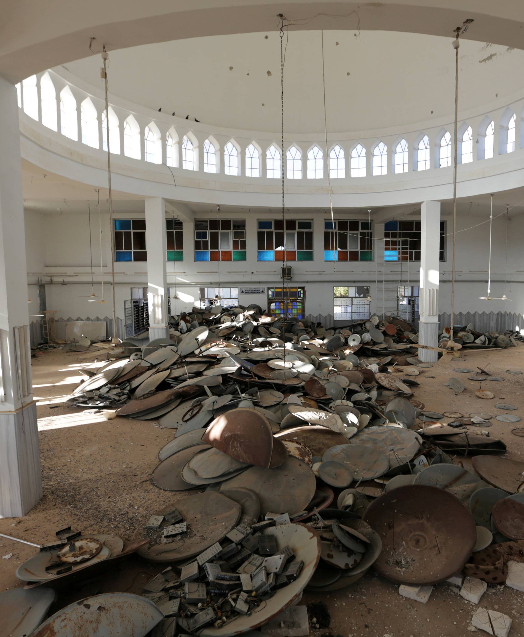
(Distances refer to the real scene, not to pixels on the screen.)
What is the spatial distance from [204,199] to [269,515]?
42.3ft

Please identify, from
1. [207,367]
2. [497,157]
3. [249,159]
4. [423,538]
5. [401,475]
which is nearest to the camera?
[423,538]

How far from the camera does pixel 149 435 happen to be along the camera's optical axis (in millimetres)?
7672

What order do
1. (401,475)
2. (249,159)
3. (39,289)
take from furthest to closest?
(39,289), (249,159), (401,475)

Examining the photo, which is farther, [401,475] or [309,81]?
[309,81]

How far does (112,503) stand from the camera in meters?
5.32

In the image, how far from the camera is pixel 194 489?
18.1 feet

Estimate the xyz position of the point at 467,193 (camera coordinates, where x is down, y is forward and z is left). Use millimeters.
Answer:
(-4327, 14109, -7134)

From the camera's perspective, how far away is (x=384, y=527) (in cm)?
426

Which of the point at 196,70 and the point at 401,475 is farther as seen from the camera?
the point at 196,70

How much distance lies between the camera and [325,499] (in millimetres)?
4871

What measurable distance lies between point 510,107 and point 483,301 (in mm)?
11380

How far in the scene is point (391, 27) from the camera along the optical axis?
4.39 m

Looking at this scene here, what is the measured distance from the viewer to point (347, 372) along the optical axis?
10062 millimetres

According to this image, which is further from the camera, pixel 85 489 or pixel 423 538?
pixel 85 489

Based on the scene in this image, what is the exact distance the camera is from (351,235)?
2108cm

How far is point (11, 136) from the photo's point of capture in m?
4.98

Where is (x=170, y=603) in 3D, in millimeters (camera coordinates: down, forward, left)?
(2354, 3363, 753)

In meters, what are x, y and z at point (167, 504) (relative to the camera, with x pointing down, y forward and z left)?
(2.40, 5.23, 1.22)

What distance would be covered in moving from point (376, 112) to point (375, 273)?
315 inches

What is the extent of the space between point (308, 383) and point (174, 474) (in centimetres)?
355

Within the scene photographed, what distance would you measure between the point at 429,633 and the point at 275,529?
1.53 m

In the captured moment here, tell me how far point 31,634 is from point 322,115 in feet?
56.1
